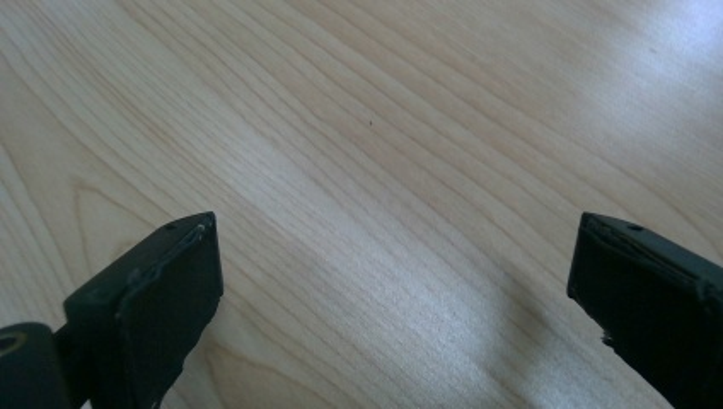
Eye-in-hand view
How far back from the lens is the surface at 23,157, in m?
Approx. 0.126 m
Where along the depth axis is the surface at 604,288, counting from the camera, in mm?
Approx. 77 mm
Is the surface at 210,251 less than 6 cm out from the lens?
No
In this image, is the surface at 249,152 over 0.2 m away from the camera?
No
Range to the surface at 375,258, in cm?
Approx. 11.3 cm
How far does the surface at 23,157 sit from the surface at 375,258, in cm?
Approx. 12.6 cm
